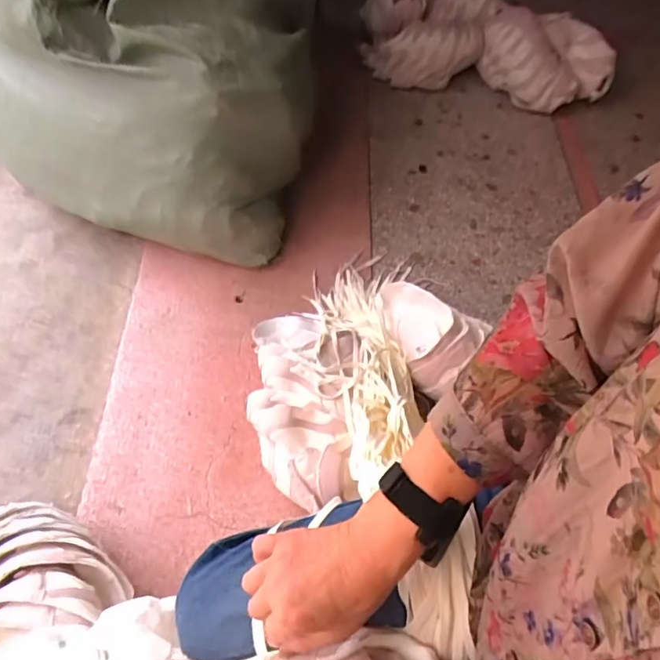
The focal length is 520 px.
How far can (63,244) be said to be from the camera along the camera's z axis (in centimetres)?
128.7

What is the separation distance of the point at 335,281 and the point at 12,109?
0.699m

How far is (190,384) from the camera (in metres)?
1.034

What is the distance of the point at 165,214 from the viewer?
106.9 cm

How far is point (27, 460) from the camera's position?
0.978m

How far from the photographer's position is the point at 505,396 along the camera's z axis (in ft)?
1.039

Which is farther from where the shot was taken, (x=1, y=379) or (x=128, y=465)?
(x=1, y=379)

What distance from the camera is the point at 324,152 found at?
4.332ft

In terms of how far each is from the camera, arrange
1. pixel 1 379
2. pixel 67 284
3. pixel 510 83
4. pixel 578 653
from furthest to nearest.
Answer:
pixel 510 83, pixel 67 284, pixel 1 379, pixel 578 653

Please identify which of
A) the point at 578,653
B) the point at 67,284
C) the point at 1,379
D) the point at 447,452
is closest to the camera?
the point at 578,653

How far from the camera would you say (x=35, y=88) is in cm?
105.6

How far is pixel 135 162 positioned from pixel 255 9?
1.265 feet

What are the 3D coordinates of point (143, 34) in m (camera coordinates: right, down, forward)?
(-0.314, -0.505, 0.992)

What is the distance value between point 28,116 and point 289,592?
1.103 m

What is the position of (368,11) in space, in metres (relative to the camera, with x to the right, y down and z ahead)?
(0.124, -0.915, 1.599)

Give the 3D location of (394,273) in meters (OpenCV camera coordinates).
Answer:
(0.154, -0.124, 1.200)

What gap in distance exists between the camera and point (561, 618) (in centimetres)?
26.5

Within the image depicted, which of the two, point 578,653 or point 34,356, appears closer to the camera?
point 578,653

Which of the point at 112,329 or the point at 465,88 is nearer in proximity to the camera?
the point at 112,329

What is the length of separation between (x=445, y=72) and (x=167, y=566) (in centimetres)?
152.8

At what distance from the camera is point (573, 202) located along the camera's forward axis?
1.377m

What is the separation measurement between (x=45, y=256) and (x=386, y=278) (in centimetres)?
76.7

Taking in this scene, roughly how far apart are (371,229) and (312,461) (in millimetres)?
661
